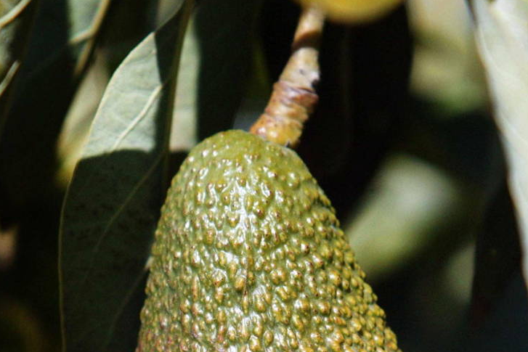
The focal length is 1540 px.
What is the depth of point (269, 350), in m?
0.293
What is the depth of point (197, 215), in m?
0.304
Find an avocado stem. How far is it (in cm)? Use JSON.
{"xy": [294, 85], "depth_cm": 32.0}
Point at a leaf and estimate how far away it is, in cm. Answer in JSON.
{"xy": [133, 209], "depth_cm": 33.2}
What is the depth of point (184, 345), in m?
0.298
